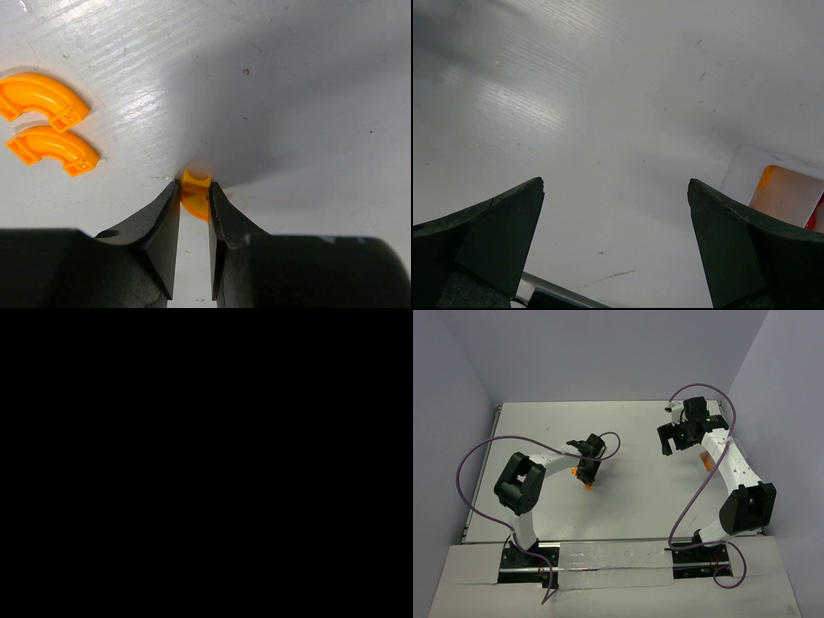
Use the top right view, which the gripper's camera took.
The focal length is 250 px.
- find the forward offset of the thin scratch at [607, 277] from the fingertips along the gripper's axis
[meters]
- 0.02 m
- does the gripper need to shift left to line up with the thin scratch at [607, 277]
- Yes
